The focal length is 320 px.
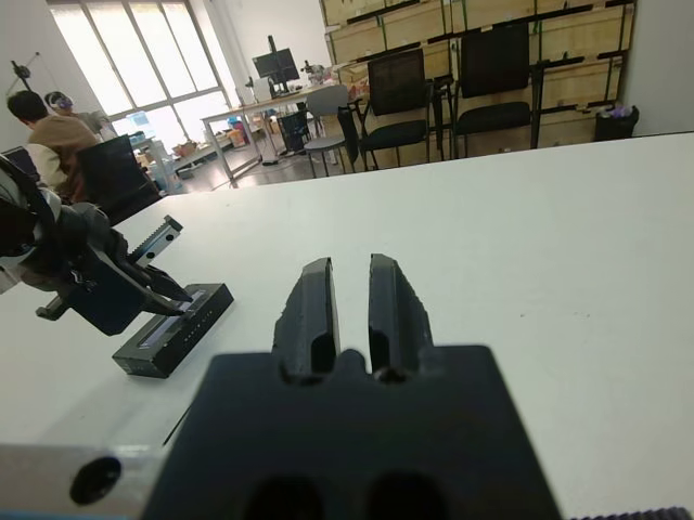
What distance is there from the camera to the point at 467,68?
2289 millimetres

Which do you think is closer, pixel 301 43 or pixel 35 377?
pixel 35 377

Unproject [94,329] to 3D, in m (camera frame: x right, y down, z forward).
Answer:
(-0.340, 0.067, 0.412)

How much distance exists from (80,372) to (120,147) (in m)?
2.286

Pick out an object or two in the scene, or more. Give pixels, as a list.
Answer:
- seated person (54, 134)

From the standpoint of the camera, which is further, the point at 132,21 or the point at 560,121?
the point at 132,21

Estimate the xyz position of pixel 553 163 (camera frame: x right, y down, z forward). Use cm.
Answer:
(31.8, -18.7, 52.2)

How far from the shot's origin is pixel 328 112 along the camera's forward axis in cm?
256.7

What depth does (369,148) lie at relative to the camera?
2.442m

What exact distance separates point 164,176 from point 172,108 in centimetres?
154.0

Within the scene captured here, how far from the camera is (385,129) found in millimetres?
2497

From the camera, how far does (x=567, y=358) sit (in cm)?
22.9

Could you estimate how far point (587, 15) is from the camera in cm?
201.8

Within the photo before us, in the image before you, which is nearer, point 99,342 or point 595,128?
point 99,342

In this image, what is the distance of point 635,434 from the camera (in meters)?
0.178

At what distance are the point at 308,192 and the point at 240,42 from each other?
4.707 meters

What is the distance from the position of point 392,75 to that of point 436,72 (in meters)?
0.414

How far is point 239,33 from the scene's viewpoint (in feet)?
13.376
